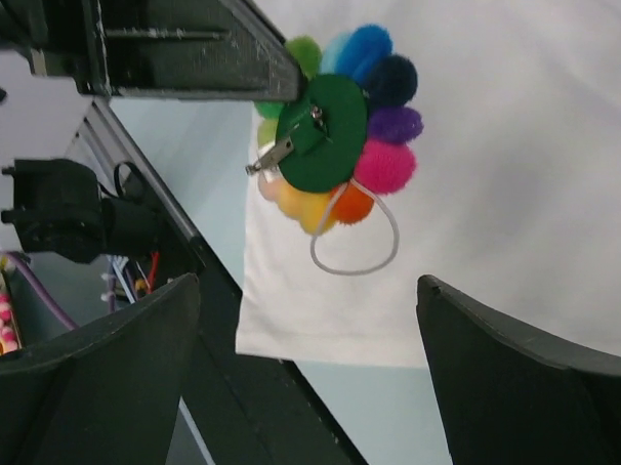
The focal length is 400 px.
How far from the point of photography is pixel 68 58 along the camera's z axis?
15.7 cm

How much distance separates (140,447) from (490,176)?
0.25 meters

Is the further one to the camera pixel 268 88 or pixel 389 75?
pixel 268 88

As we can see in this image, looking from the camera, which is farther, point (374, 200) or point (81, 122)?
point (81, 122)

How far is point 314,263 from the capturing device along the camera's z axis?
1.108 ft

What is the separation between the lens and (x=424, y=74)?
310 mm

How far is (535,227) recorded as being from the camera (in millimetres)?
248

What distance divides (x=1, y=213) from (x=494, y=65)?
15.73 inches

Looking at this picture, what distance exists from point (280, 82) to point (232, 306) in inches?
10.68

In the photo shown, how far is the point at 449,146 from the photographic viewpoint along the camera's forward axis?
289 millimetres

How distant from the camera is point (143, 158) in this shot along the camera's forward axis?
1.717ft

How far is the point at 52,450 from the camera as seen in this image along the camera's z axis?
0.217 feet

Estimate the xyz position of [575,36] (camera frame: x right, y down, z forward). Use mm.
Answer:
(168, -124, 254)

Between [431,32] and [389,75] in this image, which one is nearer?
[389,75]

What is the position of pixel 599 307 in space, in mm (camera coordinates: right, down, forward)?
(163, 42, 222)

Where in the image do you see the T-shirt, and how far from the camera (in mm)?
(510,196), 260 mm

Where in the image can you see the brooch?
[336, 134]

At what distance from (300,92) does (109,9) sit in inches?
3.28

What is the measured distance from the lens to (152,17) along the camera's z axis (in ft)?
0.52
